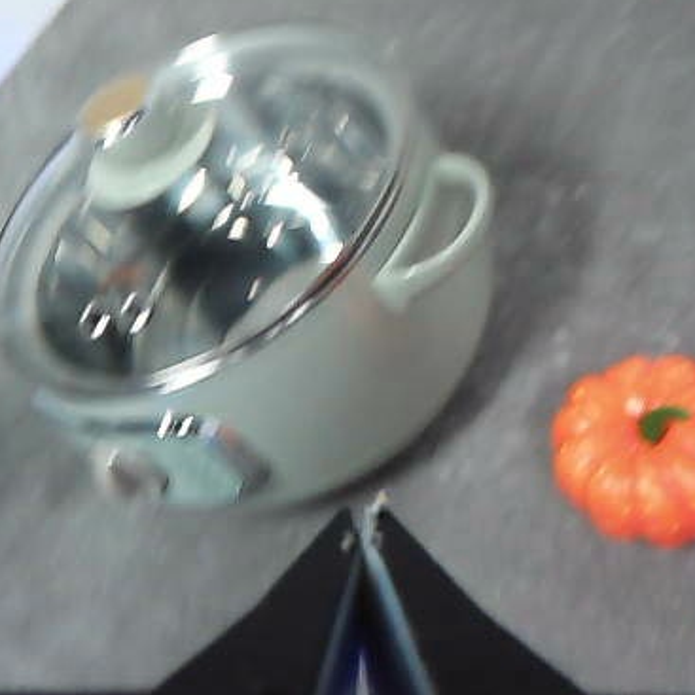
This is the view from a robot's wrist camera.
Would shoving the orange pumpkin at (658, 461) rightward bring it closer to the middle of the picture?
No
Which side of the orange pumpkin at (658, 461) would you tap to send it away from the middle of the picture, left or right?
Left
If this photo were printed on thin paper and viewed from the back against a light, which side would the pot at (241, 273) be on, left or right?
Right
